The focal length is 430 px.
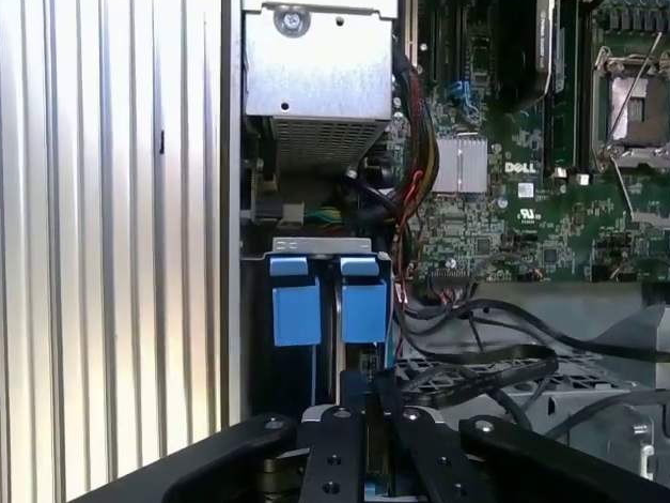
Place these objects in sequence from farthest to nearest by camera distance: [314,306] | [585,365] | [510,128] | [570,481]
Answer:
[510,128] → [585,365] → [314,306] → [570,481]

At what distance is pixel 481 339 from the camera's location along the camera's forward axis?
1.147 ft

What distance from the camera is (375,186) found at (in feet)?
1.004

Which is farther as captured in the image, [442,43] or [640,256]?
[640,256]

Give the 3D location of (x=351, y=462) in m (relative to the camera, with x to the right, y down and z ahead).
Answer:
(0.003, 0.041, 0.081)

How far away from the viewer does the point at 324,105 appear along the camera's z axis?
0.582 feet

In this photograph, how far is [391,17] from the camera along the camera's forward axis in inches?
7.09

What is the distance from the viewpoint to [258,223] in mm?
201

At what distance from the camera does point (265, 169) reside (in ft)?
0.682

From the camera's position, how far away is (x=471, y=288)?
34.5 centimetres

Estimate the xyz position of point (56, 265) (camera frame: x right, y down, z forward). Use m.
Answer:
(-0.211, 0.011, 0.316)

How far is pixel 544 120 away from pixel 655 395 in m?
0.214

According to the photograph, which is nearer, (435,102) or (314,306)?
(314,306)

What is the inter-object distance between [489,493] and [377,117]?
14.7cm

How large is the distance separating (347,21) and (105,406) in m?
0.318

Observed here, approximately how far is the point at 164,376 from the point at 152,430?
0.144 ft

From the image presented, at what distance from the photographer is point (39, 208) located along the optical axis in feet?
1.031

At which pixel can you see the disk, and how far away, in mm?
(343, 305), 189 mm
